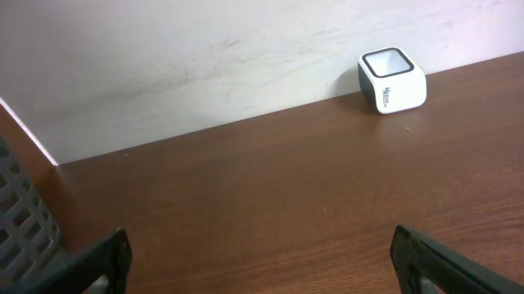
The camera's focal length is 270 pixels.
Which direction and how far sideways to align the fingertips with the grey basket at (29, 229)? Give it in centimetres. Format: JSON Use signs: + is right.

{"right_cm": -27.5}

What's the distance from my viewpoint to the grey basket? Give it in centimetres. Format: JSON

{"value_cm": 31.1}

